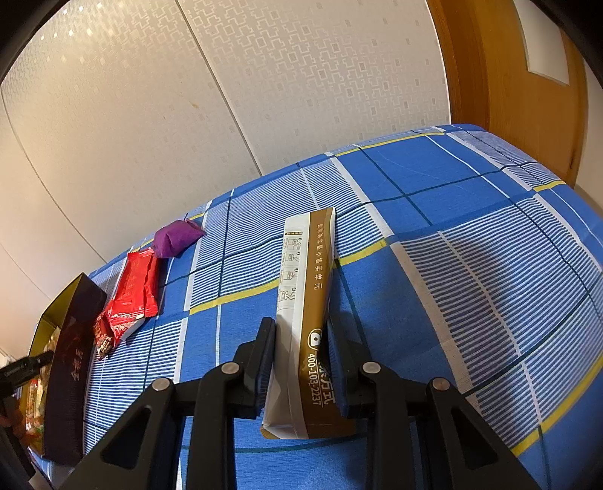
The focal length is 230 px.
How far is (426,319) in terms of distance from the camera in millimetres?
113

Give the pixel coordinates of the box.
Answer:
(72, 373)

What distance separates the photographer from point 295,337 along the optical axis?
116 mm

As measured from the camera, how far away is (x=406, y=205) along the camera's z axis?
17.5cm

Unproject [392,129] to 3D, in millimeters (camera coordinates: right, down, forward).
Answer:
(155, -219, 315)

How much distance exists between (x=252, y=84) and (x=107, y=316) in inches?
13.80

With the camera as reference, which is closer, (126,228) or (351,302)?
(351,302)

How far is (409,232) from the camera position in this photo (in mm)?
156

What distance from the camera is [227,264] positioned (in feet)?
0.653

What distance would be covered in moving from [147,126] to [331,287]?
0.337 m

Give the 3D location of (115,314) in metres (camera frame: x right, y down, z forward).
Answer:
(-0.193, 0.055, 0.182)

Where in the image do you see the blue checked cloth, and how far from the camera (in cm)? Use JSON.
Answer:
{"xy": [471, 271], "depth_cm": 11.9}

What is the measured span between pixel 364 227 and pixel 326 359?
0.353 feet

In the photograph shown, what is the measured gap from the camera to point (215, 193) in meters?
0.346

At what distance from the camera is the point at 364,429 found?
88 millimetres

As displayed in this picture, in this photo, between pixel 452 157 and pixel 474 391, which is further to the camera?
pixel 452 157

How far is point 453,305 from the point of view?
0.111m

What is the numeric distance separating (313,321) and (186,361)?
0.104 m

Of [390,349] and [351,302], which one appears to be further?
[351,302]
